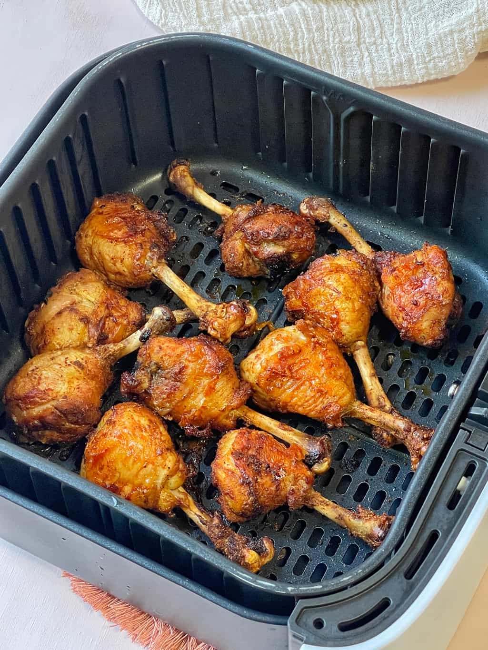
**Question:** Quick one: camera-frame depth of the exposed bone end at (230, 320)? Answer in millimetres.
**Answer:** around 662 millimetres

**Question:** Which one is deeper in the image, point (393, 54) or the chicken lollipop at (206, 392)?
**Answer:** point (393, 54)

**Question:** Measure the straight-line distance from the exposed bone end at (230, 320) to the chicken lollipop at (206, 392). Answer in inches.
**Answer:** around 1.6 inches

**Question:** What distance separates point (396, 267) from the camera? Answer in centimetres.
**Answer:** around 67.7 centimetres

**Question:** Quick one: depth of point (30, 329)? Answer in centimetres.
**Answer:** around 68.0 centimetres

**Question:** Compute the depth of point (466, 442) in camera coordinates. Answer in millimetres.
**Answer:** around 586 millimetres

